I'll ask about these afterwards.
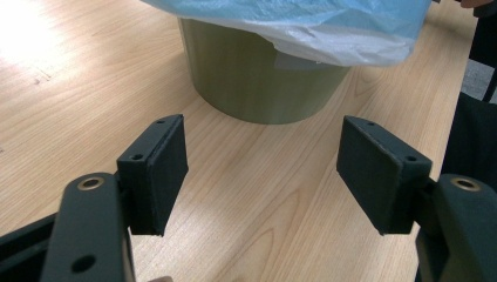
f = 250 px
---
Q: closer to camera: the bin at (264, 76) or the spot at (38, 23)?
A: bin at (264, 76)
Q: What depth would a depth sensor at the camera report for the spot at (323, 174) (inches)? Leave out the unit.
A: 8.5
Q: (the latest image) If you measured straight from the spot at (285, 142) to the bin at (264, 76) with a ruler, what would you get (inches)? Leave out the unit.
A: 2.8
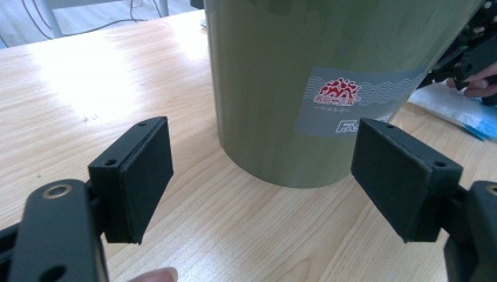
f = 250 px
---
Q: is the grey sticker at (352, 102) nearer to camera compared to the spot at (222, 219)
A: yes
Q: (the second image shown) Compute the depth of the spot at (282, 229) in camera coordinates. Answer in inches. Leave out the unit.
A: 8.1
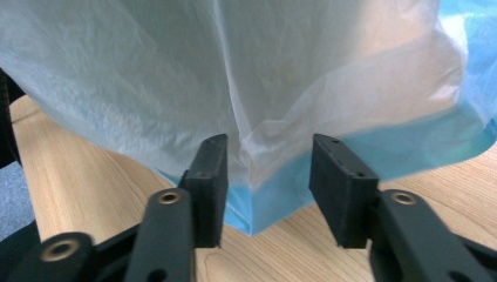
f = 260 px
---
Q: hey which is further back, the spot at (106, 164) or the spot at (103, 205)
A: spot at (106, 164)
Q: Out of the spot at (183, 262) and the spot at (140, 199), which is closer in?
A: spot at (183, 262)
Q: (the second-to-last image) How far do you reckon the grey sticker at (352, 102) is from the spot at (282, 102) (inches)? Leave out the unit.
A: 1.7
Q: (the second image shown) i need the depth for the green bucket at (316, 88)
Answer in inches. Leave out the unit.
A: 6.1
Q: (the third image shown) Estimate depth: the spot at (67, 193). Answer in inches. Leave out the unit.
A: 9.9
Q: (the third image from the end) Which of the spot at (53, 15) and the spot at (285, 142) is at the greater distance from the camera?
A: spot at (53, 15)
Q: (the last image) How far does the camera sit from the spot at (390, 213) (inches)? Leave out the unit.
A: 2.5
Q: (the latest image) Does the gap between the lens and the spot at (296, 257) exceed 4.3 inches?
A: yes
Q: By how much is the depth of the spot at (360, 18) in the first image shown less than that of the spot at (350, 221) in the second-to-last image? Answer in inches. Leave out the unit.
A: 2.9
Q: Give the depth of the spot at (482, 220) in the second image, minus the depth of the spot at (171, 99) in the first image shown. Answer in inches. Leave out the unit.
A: -7.5
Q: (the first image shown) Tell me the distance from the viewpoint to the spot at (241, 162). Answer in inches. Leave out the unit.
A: 8.5
